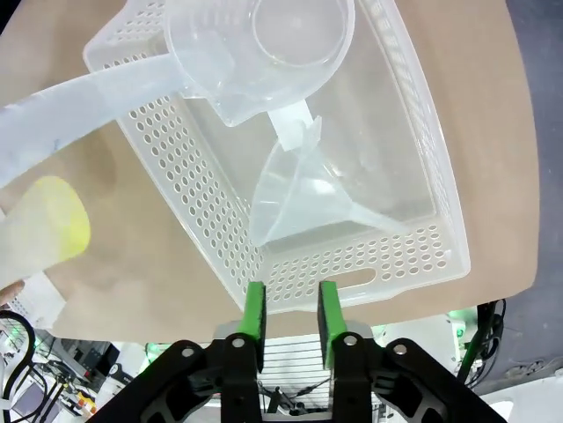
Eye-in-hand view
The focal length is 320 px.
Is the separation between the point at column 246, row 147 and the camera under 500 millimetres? yes
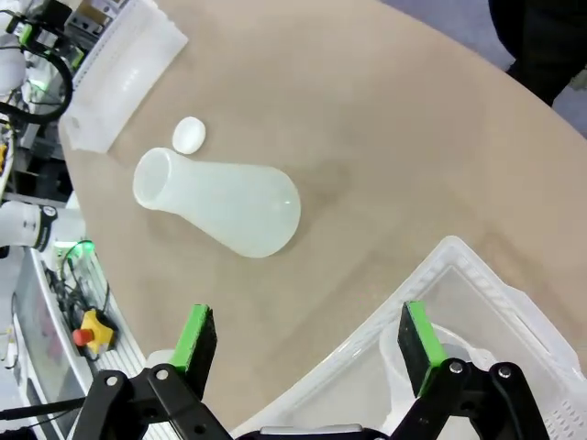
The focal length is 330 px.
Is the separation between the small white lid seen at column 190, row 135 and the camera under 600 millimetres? yes
